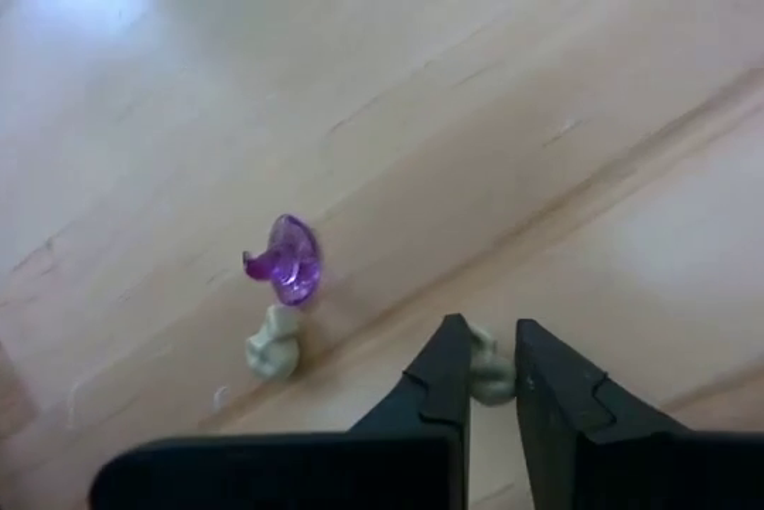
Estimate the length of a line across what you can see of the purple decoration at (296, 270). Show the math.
Physical size ≈ 1.9 cm
Endpoints: (269, 243), (316, 290)
Apparent size = √((316 - 269)² + (290 - 243)²) = 66 px
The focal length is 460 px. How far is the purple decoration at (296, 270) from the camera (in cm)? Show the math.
Distance = focal length · physical size / apparent size = 460 · 1.9 / 66 = 13.2 cm
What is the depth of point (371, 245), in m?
0.12
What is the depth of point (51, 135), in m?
0.14
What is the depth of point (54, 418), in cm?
14.6
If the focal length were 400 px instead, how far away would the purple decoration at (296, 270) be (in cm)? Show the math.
Distance = focal length · physical size / apparent size = 400 · 1.9 / 66 = 11.5 cm
